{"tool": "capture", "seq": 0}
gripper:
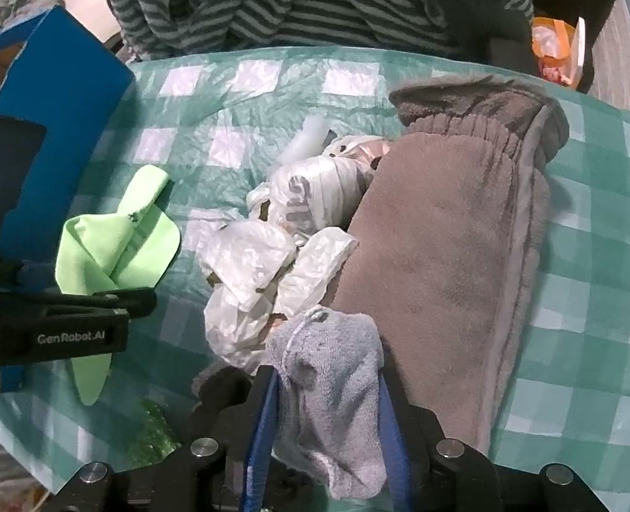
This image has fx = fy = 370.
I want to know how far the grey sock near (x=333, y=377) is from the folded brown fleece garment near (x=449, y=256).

Estimated: 2.6 in.

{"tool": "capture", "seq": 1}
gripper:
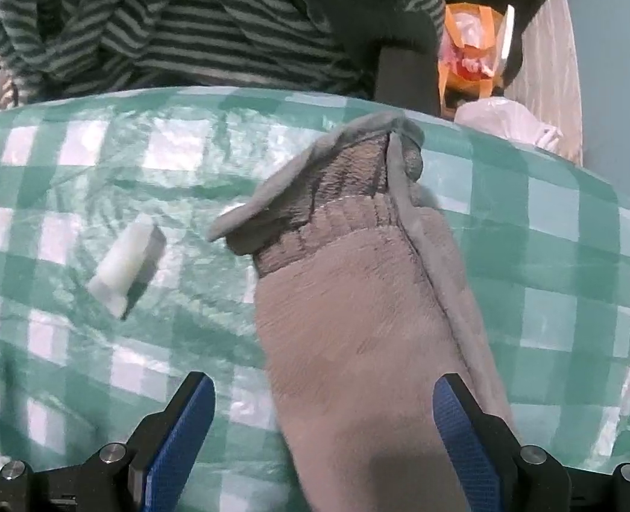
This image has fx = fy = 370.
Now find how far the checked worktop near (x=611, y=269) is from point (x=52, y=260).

Straight line: 13.0 in.

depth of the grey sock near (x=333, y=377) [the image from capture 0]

It's 4.4 in away.

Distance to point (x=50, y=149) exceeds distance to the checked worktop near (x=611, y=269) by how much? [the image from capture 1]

Just about 1.1 in.

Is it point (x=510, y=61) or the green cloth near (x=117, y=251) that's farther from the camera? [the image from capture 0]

Probably point (x=510, y=61).

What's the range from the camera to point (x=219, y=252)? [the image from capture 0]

It's 7.1 in away.

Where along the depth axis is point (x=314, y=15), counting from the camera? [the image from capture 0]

Depth: 15.4 in.

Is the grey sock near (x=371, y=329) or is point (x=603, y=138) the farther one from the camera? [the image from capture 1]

Point (x=603, y=138), I'd say.

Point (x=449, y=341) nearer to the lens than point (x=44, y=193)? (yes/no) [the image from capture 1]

yes

